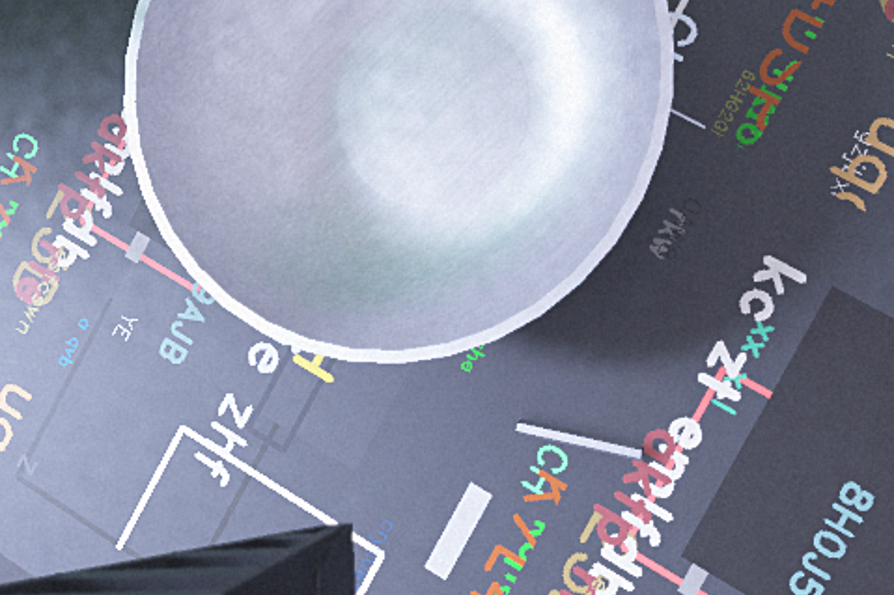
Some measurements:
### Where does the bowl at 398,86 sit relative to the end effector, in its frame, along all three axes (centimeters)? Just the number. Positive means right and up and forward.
-6.5, 9.5, 12.0

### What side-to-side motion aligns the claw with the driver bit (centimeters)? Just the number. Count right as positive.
-1.3

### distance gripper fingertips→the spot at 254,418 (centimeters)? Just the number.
16.2

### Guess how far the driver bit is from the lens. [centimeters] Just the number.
25.6

